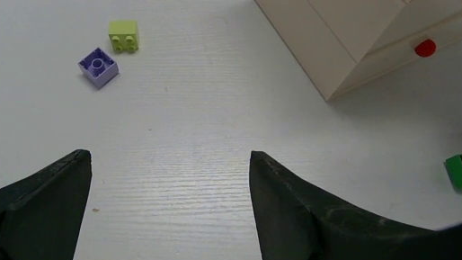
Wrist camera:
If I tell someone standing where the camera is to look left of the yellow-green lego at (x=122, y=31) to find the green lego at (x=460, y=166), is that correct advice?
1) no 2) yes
1
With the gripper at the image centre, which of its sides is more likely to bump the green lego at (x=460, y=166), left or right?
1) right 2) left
1
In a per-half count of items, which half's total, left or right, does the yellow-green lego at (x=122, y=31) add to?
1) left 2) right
1
